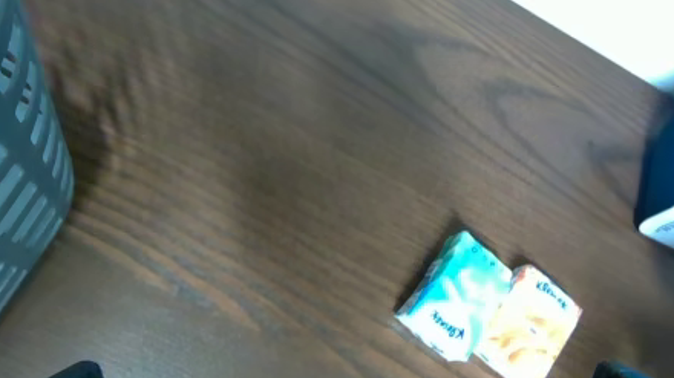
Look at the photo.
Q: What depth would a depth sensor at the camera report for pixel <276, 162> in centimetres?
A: 35.7 cm.
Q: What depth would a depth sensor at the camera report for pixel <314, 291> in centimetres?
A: 33.7 cm.
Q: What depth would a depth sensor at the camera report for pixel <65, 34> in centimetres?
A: 34.6 cm.
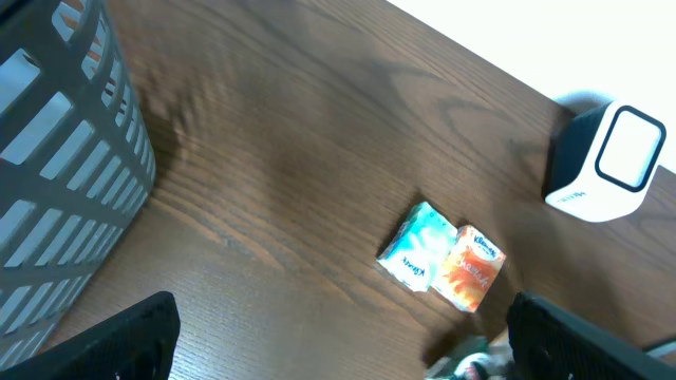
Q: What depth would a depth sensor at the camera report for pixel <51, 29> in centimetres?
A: 13.3 cm.
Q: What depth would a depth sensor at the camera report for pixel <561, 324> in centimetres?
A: 7.1 cm.
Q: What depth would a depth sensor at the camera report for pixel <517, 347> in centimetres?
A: 8.7 cm.
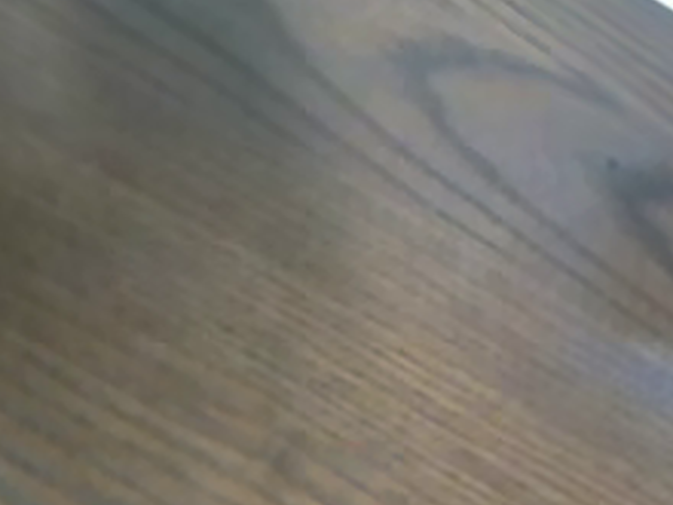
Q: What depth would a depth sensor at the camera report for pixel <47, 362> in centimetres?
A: 33.1 cm.
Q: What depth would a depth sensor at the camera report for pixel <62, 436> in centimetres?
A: 32.7 cm.
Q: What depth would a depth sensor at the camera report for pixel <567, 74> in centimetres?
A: 47.6 cm.
